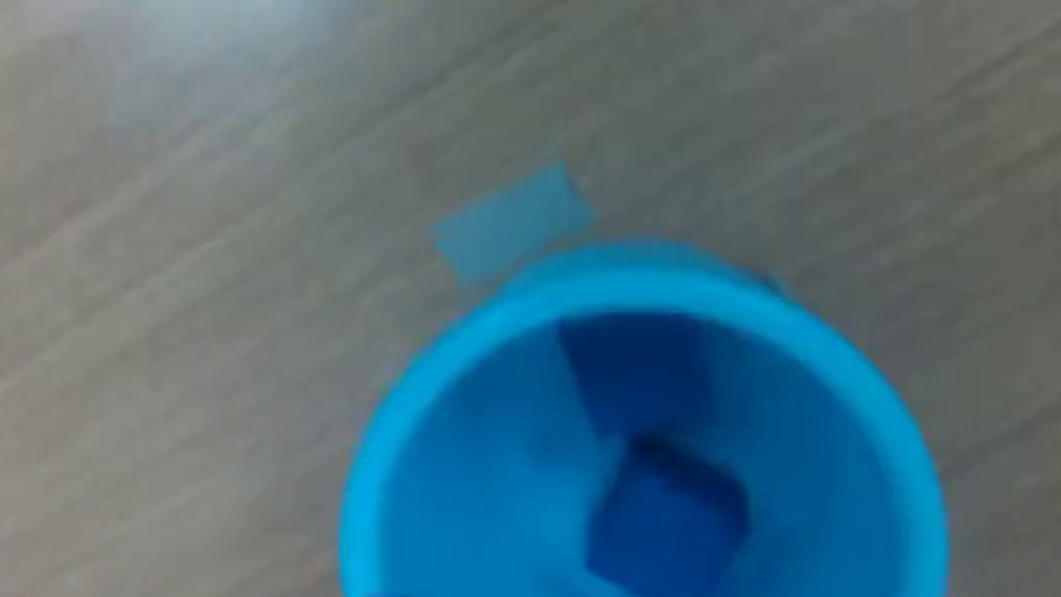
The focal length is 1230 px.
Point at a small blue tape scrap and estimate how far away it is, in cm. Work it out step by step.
Pixel: (511, 223)
Opposite edges: (445, 257), (576, 192)
Apparent size = sqrt((576 - 445)**2 + (257 - 192)**2) = 146 px
Actual size ~ 3.3 cm
Depth = focal length * actual size / apparent size = 1230 * 3.3 / 146 = 27.8 cm
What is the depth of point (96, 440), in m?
0.29
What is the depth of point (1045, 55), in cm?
25.9
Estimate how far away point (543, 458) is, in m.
0.28
